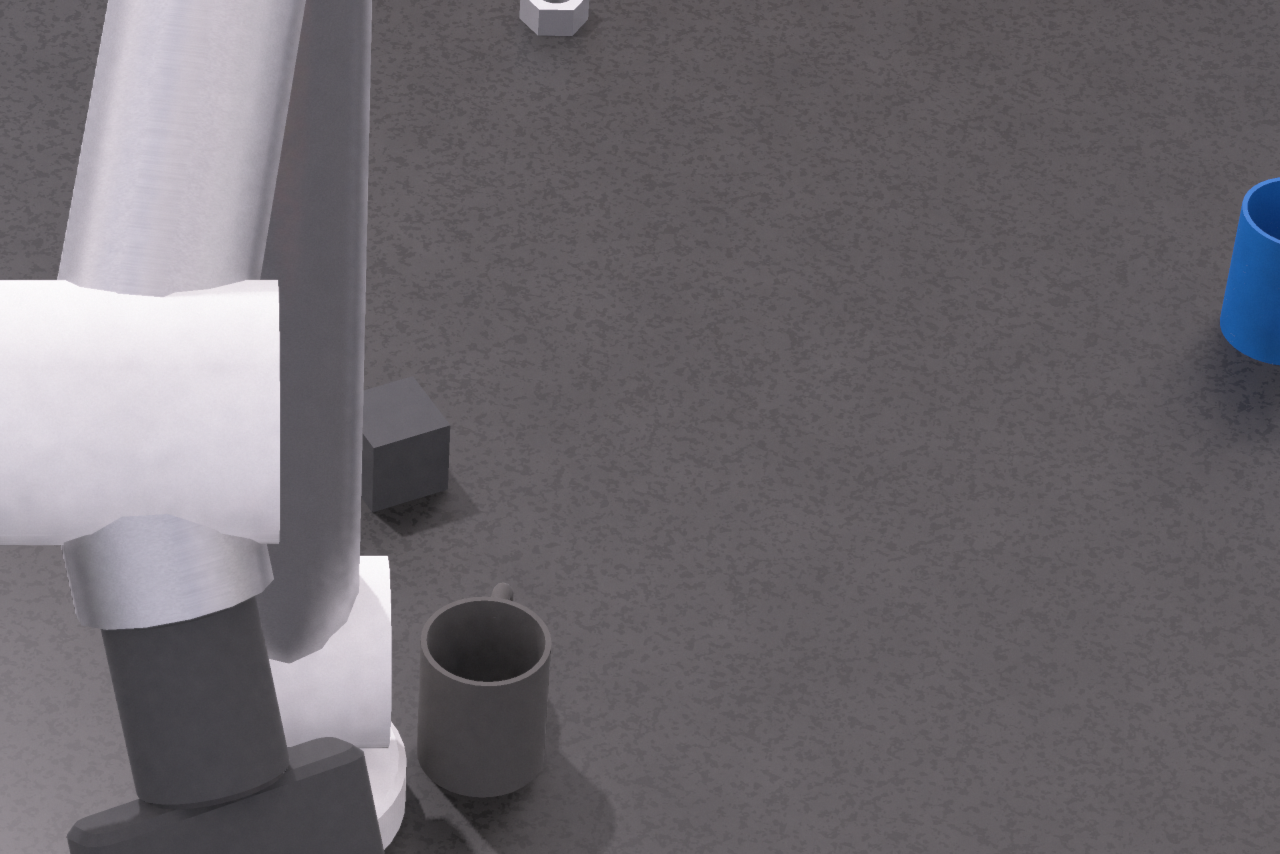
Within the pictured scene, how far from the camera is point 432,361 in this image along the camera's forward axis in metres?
2.348

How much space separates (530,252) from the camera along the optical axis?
243.2 cm

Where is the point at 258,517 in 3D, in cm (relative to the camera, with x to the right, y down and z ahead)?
(-13.5, 3.2, 143.9)

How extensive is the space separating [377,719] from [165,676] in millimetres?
519

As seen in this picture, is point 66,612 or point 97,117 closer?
point 97,117

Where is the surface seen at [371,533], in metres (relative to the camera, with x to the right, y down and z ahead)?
(-0.147, 0.058, 2.231)

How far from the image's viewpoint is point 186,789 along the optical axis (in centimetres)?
146.4

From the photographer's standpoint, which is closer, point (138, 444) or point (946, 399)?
point (138, 444)

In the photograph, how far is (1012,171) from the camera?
2525mm

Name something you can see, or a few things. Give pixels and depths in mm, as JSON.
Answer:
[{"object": "mug", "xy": [483, 695], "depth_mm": 2034}]

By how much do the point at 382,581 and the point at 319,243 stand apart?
0.796 feet

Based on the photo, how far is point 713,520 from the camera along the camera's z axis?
2256 millimetres

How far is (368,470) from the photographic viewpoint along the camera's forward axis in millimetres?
2231

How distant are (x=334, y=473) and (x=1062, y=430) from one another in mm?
590

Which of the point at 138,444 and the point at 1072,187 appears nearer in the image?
the point at 138,444

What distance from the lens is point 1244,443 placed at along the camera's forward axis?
2.335 m

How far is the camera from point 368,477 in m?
2.234

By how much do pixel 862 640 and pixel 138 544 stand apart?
81.3 centimetres
